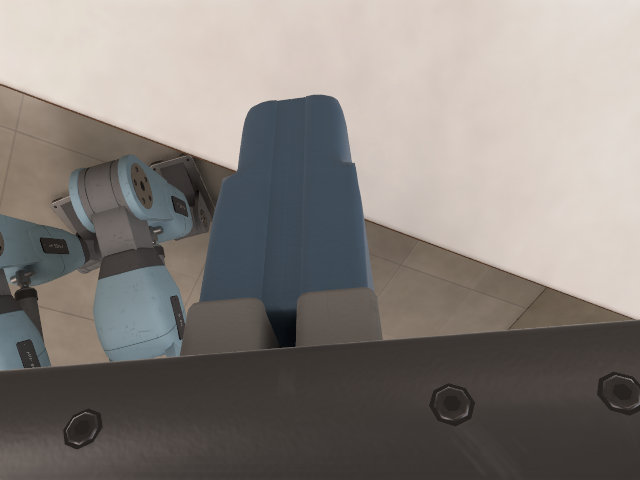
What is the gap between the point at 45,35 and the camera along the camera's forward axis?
642 mm

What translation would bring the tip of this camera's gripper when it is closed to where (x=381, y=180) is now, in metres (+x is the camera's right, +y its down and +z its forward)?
(0.091, -0.068, 0.673)

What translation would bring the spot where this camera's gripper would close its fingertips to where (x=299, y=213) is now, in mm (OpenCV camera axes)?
(0, 13, -36)

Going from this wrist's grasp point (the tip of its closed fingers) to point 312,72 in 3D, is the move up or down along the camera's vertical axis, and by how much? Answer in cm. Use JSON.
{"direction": "up", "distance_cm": 19.1}

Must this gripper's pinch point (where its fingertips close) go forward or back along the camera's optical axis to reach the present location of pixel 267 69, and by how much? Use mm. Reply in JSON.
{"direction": "forward", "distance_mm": 561}

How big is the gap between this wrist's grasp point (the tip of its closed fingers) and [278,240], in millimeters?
43

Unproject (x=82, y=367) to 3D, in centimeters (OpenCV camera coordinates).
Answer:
(-3.1, 1.6, 7.2)

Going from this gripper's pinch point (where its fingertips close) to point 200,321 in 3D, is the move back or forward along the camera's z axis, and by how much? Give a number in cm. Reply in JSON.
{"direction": "back", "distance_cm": 5.0}

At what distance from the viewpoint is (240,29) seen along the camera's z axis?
66.0cm

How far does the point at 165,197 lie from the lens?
122.8 centimetres

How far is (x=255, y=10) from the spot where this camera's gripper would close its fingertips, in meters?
0.580

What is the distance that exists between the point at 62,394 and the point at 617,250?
100.9cm

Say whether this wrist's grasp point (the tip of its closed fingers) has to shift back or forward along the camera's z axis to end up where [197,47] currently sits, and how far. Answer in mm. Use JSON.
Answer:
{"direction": "forward", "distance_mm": 537}

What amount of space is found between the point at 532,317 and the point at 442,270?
0.453 m

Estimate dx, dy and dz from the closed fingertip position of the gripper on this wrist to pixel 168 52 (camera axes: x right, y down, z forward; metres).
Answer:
(-0.177, -0.206, 0.537)

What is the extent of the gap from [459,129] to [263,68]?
0.278m

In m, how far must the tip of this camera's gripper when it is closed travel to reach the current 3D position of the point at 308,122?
0.022

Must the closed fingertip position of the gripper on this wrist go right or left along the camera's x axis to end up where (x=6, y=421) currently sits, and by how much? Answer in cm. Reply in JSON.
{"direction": "left", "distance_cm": 3.6}

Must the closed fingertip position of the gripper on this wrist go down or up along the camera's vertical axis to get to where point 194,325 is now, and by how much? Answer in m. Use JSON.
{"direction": "down", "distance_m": 0.030}

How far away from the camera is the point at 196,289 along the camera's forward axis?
1847 mm
